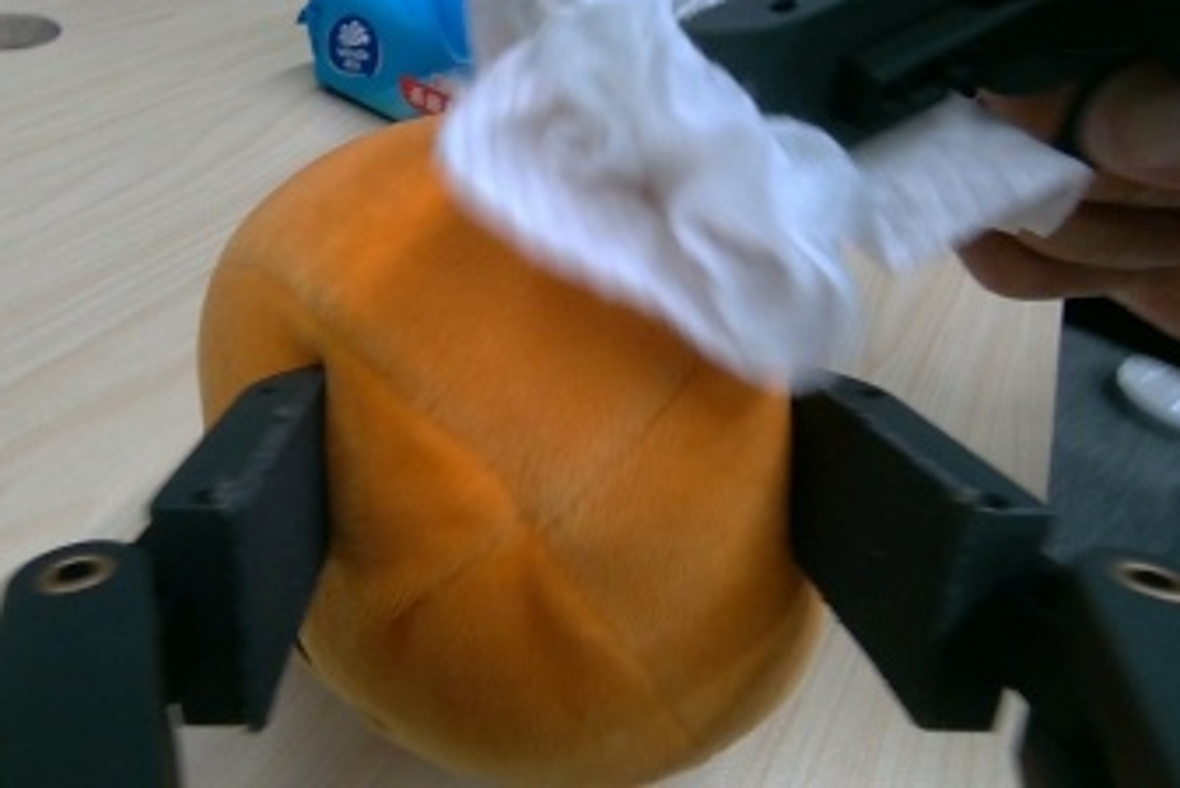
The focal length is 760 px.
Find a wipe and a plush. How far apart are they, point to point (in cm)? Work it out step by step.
Wipe: at (684, 201), depth ≈ 8.2 cm
Plush: at (565, 621), depth ≈ 8.1 cm
Gap in the image plane ≈ 4.7 cm
Depth gap = 8.2 - 8.1 = 0.1 cm
Total distance = √(gap in the image plane² + depth gap²) = √(4.7² + 0.1²) = 4.7 cm
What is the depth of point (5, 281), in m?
0.262
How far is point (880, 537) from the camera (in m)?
0.077
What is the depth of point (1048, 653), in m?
0.064
